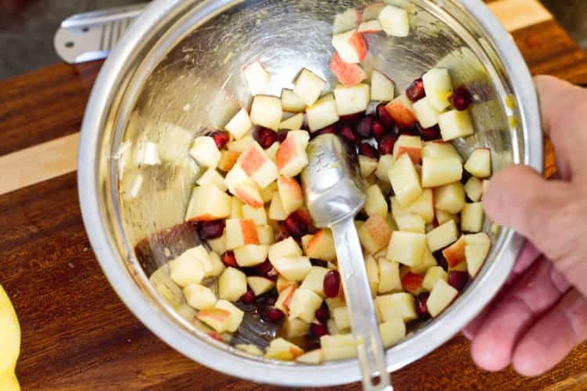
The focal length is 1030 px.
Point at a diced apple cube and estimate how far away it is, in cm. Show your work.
Location: (405, 181)
Edges: (401, 155), (407, 206)
Size in pixels = sqrt((407 - 401)^2 + (206 - 155)^2) = 51 px
Actual size ≈ 1.8 cm
Distance from the camera = focal length * actual size / size in pixels = 1030 * 1.8 / 51 = 36.4 cm
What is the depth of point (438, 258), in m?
0.363
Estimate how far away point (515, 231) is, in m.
0.313
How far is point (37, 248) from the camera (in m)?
0.389
